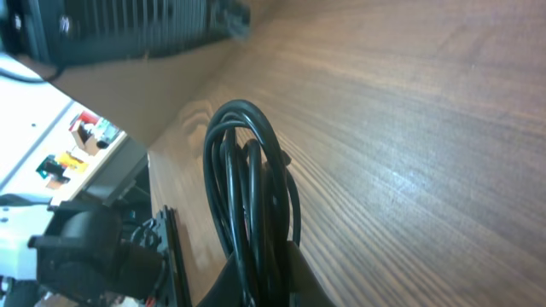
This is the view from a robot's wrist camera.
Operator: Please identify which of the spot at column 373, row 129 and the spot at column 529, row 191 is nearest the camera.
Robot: the spot at column 529, row 191
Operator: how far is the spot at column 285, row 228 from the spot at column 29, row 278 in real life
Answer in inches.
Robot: 11.8 inches
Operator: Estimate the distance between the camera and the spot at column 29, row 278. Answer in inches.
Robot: 10.1 inches
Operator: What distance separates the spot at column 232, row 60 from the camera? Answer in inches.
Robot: 30.0 inches
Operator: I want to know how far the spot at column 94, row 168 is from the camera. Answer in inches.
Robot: 73.4 inches
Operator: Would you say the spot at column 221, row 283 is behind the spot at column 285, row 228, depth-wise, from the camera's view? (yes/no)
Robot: no
